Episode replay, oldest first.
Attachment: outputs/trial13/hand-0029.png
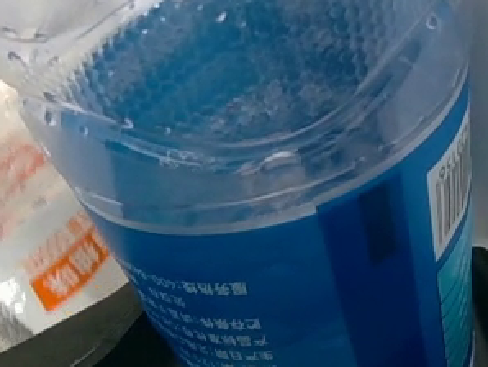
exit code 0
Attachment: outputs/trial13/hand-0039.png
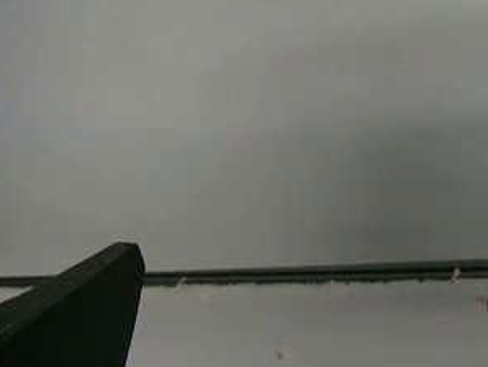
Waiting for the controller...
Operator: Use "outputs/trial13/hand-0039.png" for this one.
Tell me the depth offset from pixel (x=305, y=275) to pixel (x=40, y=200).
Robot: approx. 7.1 cm
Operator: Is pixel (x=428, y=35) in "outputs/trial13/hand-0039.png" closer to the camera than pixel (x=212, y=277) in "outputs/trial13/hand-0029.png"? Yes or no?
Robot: no
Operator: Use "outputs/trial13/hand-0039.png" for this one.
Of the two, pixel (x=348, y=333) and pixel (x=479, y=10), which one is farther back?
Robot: pixel (x=348, y=333)
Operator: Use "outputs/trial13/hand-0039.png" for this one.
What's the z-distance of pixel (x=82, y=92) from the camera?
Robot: approx. 38.5 cm
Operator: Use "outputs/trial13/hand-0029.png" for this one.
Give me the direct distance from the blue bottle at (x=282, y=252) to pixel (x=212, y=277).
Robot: approx. 1.0 cm
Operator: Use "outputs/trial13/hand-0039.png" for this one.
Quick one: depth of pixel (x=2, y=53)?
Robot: approx. 40.3 cm
